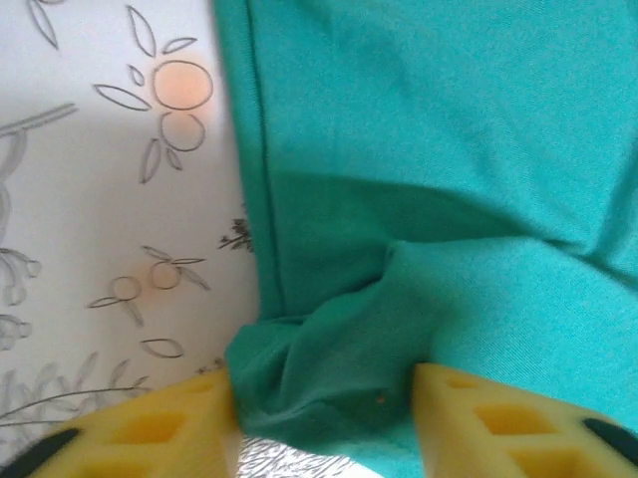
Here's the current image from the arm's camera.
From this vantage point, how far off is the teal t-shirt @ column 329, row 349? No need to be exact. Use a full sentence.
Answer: The teal t-shirt @ column 329, row 349 appears at a camera distance of 3 in.
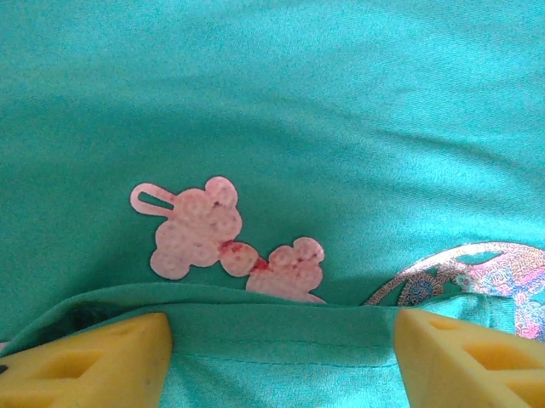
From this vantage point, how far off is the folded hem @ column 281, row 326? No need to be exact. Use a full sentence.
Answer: The folded hem @ column 281, row 326 appears at a camera distance of 4 in.
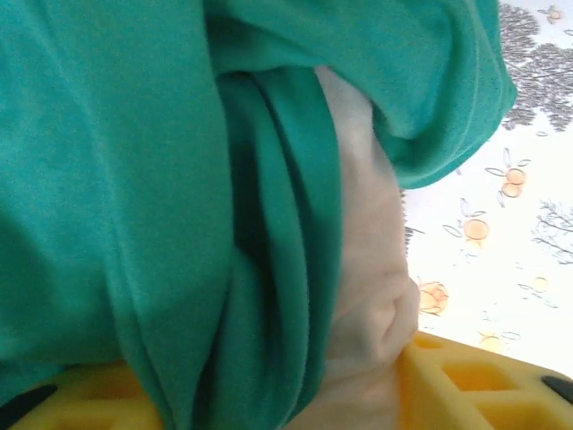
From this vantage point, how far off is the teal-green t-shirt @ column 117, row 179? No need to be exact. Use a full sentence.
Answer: The teal-green t-shirt @ column 117, row 179 appears at a camera distance of 2 in.
